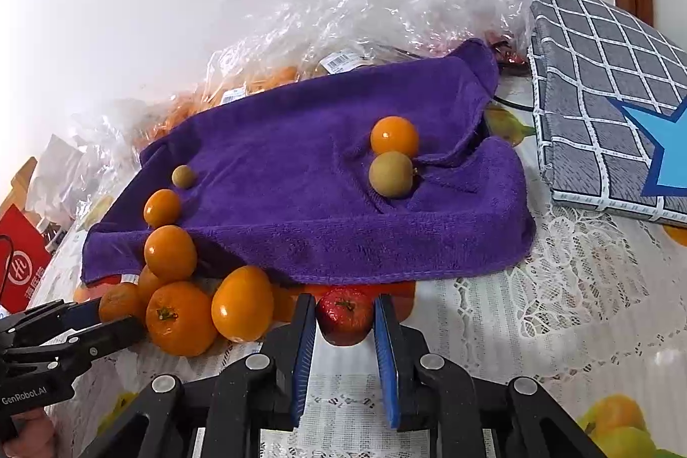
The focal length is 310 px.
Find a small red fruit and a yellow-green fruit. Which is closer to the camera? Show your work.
Small red fruit: at (345, 314), depth ≈ 10.9 cm
Yellow-green fruit: at (392, 169), depth ≈ 17.5 cm
Comparison: 10.9 < 17.5
Answer: small red fruit
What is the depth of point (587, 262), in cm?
12.0
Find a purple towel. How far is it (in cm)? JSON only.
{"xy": [281, 198], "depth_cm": 22.1}
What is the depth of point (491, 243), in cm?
12.3
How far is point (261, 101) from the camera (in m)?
0.318
